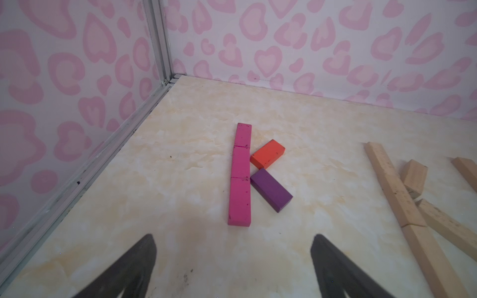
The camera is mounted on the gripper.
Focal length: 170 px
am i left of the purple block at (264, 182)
Yes.

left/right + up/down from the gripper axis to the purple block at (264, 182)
It's 4.5 cm to the right and 6.5 cm down.

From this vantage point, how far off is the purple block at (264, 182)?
I'd say 24.5 cm.

